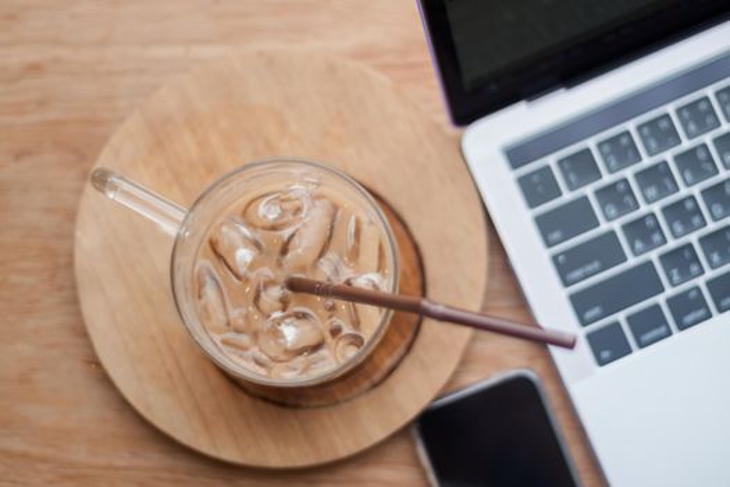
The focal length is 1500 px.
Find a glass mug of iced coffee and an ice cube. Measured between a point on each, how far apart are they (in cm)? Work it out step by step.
Glass mug of iced coffee: at (259, 263), depth ≈ 65.2 cm
Ice cube: at (212, 299), depth ≈ 64.9 cm
Difference in the image plane ≈ 2.5 cm
Depth difference = 65.2 − 64.9 = 0.3 cm
Straight-line distance = √(difference in the image plane² + depth difference²) = √(2.5² + 0.3²) = 2.5 cm
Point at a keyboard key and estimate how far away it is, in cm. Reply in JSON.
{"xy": [616, 292], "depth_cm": 64.8}
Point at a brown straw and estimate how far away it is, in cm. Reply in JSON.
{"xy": [430, 310], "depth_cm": 56.4}
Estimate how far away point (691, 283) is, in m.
0.648
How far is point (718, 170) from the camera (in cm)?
65.4
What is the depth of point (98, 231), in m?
0.659
